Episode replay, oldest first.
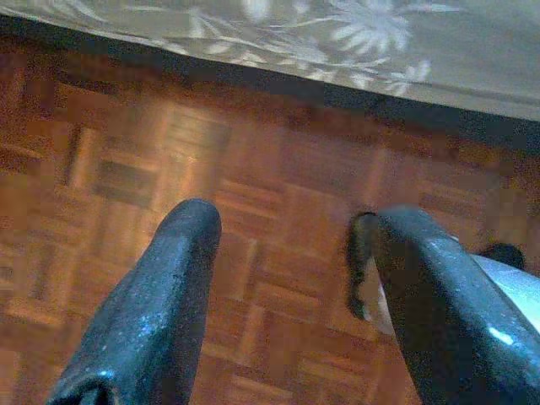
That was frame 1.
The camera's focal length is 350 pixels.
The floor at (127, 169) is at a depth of 26.7 inches.
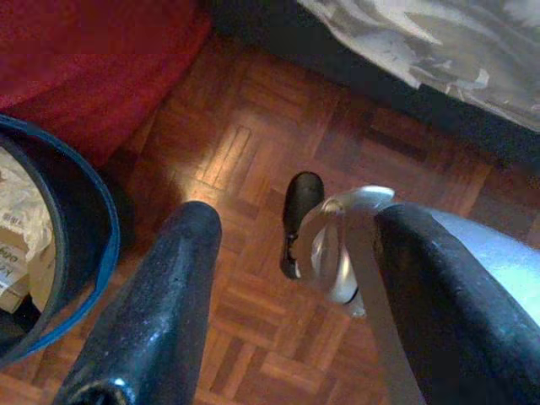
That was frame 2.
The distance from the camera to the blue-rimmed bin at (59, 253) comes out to 13.6 inches.
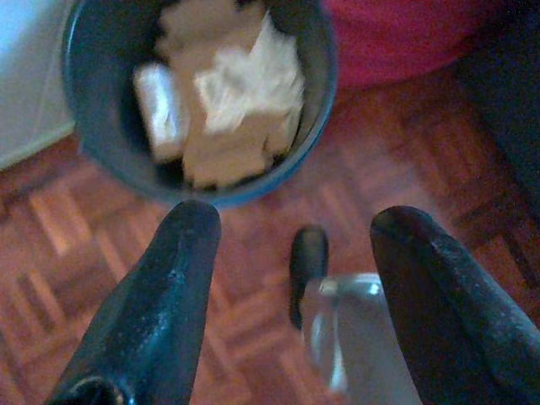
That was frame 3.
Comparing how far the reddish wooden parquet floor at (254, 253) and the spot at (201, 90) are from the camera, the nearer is the spot at (201, 90).
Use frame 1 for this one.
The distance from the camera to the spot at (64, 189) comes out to 27.2 inches.
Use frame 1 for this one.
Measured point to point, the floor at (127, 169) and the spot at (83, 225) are 5.7 inches apart.
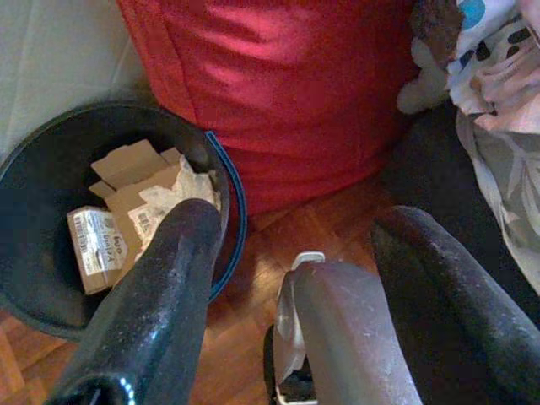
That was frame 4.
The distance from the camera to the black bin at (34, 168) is 17.9 inches.
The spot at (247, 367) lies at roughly 23.4 inches from the camera.
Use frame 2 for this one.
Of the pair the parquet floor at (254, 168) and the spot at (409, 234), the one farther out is the parquet floor at (254, 168).
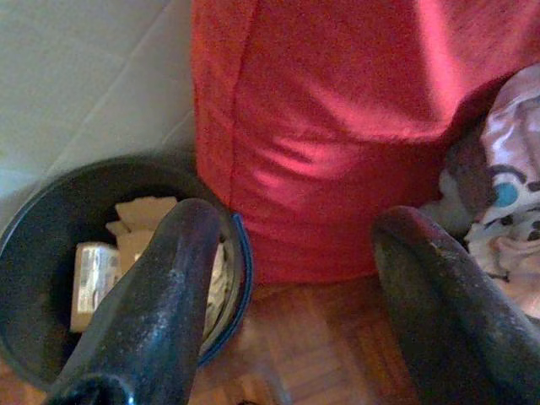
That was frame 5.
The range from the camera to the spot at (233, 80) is 9.5 inches.
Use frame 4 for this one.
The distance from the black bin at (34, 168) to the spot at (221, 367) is 17.0 inches.
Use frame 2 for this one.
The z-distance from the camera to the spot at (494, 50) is 13.8 inches.
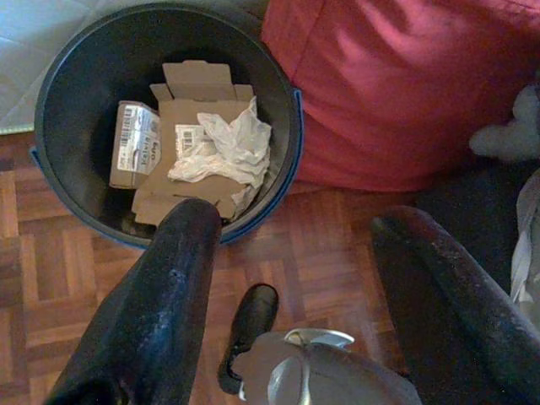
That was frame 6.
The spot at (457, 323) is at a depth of 2.4 inches.
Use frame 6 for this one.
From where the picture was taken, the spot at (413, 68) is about 13.7 inches away.
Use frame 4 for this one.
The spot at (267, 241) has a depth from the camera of 26.3 inches.
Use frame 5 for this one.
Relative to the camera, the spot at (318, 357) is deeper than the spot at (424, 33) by 18.3 inches.
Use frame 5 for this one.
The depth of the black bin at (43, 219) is 18.3 inches.
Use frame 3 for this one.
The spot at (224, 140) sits 18.9 inches from the camera.
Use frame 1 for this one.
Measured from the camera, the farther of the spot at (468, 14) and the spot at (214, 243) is the spot at (468, 14).
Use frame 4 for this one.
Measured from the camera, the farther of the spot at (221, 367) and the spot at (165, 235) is the spot at (221, 367).
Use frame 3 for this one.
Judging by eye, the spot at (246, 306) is 25.5 inches from the camera.
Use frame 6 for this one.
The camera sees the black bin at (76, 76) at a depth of 16.8 inches.
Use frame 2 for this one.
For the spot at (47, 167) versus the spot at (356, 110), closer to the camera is the spot at (47, 167).
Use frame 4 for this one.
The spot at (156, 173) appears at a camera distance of 20.9 inches.
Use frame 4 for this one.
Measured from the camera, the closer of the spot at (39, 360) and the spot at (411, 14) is the spot at (411, 14).
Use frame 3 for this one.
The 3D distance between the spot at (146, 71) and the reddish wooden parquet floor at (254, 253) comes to 14.1 inches.
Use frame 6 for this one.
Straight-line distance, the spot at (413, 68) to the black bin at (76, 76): 15.8 inches.
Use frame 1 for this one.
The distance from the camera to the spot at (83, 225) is 27.2 inches.
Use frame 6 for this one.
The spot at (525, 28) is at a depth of 11.6 inches.
